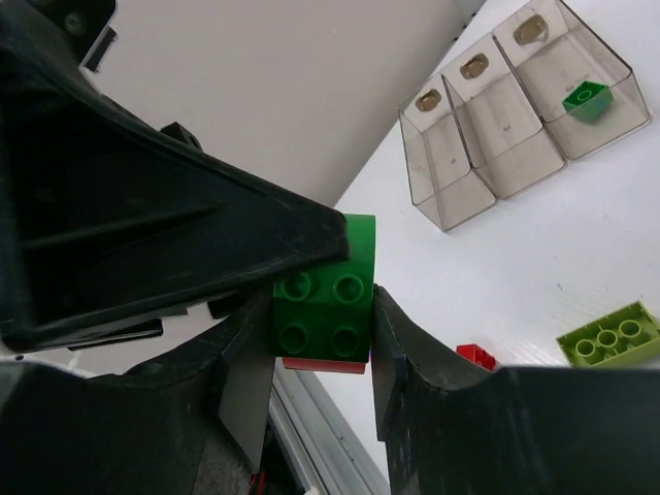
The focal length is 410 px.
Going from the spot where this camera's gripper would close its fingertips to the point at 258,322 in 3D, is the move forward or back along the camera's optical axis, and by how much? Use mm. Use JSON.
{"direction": "back", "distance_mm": 39}

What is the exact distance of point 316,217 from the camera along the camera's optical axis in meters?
0.104

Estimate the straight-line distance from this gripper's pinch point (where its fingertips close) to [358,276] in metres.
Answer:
0.026

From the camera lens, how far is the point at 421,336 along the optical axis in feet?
0.313

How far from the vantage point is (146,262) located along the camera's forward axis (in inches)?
4.20

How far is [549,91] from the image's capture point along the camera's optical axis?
1.608 ft

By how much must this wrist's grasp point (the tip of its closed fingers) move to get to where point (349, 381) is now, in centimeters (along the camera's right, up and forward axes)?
(1.8, -14.1, 32.6)

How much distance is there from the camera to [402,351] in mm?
86

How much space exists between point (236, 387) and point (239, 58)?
659 millimetres

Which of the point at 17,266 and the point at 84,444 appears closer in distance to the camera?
the point at 84,444

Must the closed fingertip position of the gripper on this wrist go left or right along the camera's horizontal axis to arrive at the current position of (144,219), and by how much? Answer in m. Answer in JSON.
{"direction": "left", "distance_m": 0.045}

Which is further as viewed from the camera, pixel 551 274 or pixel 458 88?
pixel 458 88

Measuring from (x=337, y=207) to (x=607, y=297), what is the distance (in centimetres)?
46.0

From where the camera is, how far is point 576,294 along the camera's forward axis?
341mm

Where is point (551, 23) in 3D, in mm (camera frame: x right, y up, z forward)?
(274, 286, 517)

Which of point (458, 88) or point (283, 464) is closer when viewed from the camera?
point (283, 464)

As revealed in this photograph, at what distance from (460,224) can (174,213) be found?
419 mm

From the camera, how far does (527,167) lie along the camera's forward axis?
0.416 meters

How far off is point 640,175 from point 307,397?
1.412 feet

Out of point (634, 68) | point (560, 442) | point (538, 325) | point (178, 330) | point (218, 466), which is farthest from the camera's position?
point (178, 330)

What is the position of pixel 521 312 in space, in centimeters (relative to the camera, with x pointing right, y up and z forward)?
(16.6, -6.3, 36.8)

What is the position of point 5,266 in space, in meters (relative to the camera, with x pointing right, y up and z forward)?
(-0.079, -0.005, 0.094)

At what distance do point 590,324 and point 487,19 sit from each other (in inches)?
23.58

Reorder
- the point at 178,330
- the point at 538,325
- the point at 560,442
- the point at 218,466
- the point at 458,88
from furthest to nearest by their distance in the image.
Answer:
the point at 178,330 > the point at 458,88 > the point at 538,325 > the point at 218,466 > the point at 560,442

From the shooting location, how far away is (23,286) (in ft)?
0.313

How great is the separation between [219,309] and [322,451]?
337 millimetres

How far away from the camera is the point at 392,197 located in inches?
24.02
